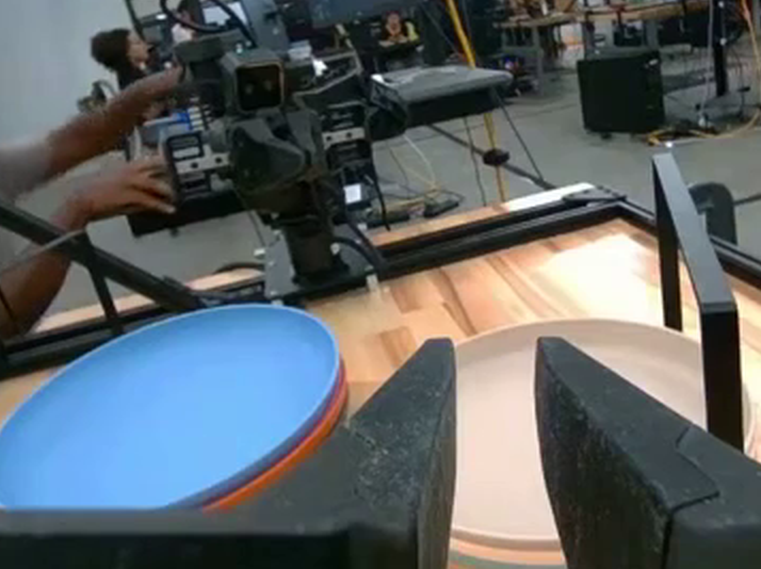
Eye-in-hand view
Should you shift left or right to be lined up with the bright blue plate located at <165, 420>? left
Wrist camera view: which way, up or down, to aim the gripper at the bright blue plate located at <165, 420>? down
